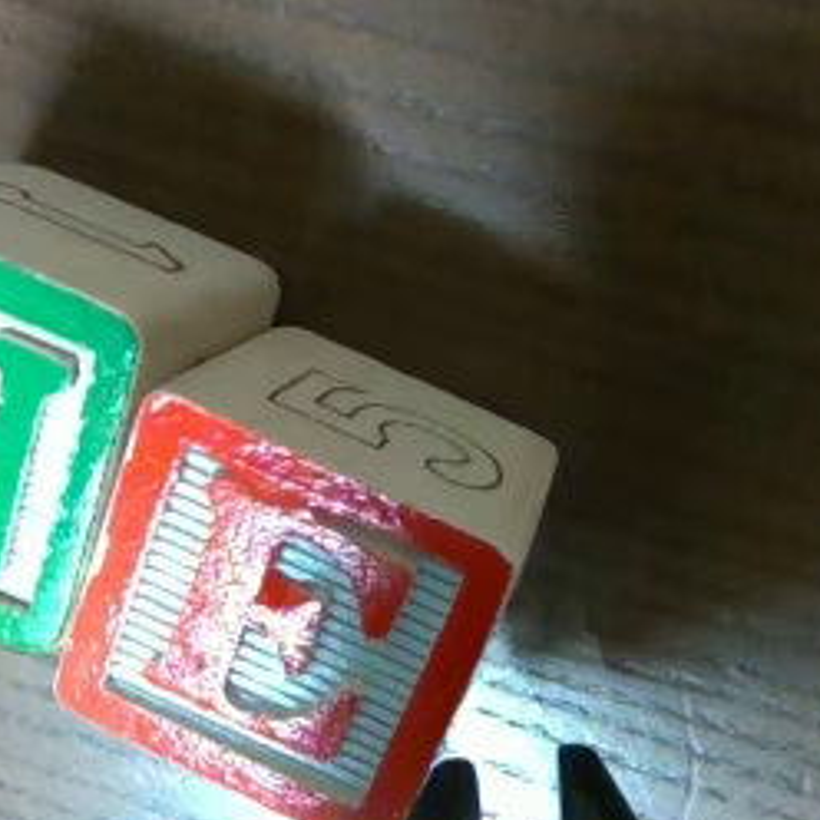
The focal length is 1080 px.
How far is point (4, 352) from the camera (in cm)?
7.8
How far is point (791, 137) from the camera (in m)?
0.09
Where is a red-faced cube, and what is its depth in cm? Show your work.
Pixel: (332, 497)
Edges: (118, 492), (476, 655)
Span in the image = √((476 − 118)² + (655 − 492)²) = 393 px
Actual span ≈ 2.9 cm
Depth = focal length × actual span / span in the image = 1080 × 2.9 / 393 = 8.0 cm
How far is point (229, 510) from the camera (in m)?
0.08
